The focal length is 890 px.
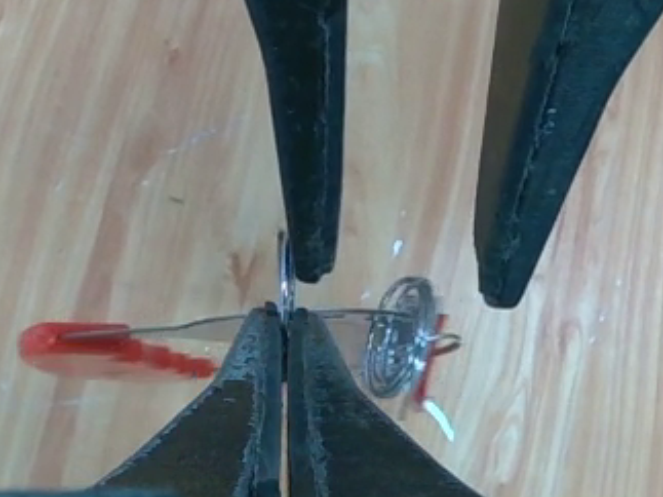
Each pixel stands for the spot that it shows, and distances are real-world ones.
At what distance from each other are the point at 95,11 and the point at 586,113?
366 millimetres

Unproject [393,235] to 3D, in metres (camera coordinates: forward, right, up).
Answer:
(0.403, 0.027, 0.006)

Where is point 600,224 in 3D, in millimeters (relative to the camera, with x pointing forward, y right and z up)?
(402, 120, 11)

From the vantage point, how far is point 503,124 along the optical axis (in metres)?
0.121

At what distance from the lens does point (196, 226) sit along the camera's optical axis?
40.5 centimetres

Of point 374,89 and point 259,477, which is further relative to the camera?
point 374,89

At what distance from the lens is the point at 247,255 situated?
402 mm

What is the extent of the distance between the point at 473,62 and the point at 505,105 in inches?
12.12

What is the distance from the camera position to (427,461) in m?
0.087

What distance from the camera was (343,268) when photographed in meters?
0.400

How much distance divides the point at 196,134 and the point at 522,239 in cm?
30.8

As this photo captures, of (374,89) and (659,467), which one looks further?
(374,89)

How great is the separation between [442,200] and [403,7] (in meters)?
0.098

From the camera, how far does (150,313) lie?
0.397 m

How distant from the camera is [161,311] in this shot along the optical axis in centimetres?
39.7

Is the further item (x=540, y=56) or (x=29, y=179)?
(x=29, y=179)

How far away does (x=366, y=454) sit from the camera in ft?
0.287

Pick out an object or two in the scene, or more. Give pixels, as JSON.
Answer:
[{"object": "red key", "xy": [74, 341]}, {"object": "keyring", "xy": [405, 331]}]
